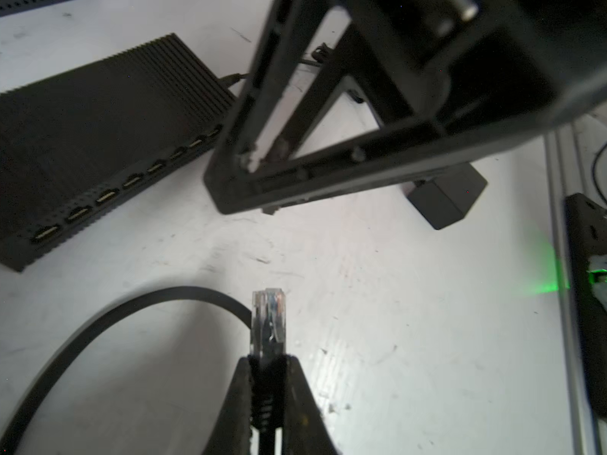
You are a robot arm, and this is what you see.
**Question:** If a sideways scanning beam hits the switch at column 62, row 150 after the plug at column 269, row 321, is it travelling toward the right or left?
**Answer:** left

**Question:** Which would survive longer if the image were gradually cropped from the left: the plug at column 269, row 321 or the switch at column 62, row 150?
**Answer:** the plug

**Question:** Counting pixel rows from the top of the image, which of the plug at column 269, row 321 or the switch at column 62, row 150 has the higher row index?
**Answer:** the plug

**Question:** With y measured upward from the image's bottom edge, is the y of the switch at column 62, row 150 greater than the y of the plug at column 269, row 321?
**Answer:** yes

